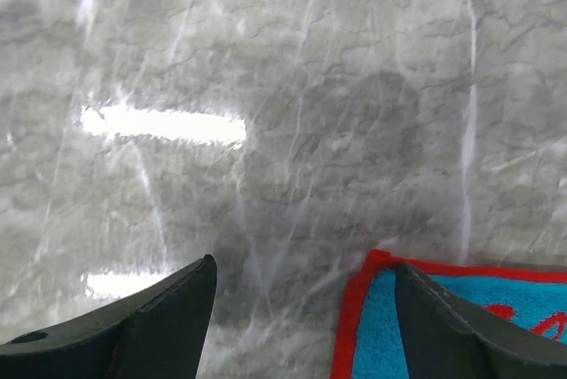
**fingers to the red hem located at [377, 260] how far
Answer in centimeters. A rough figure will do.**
3

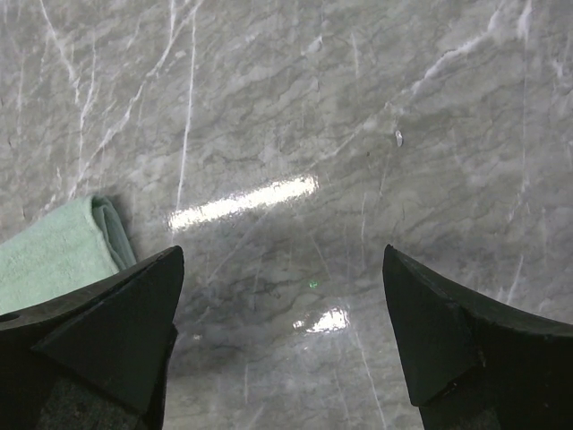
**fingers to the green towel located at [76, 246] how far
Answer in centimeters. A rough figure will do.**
24

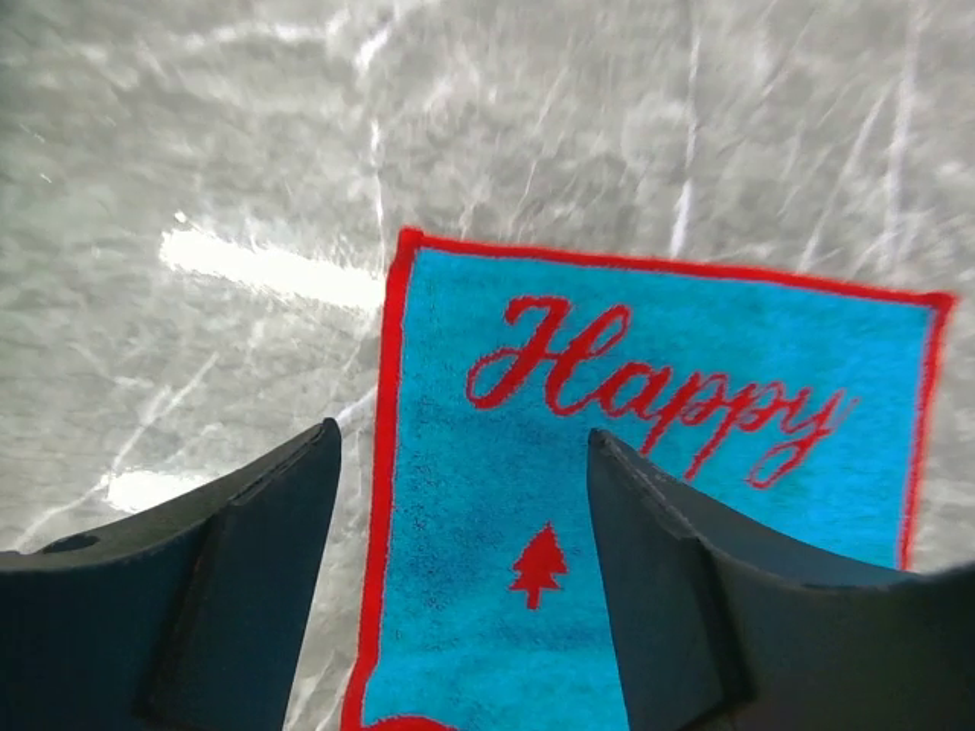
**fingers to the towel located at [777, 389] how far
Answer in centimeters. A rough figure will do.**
18

